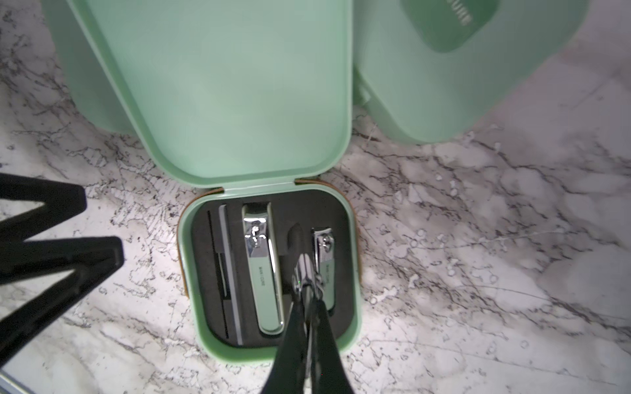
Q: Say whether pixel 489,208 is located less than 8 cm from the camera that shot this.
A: No.
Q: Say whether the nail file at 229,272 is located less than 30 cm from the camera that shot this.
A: Yes.
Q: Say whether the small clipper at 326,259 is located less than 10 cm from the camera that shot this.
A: No.
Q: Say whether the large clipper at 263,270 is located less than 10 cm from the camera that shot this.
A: No.
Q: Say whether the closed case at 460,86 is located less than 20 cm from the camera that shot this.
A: Yes.
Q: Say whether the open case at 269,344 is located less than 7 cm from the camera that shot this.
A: No.
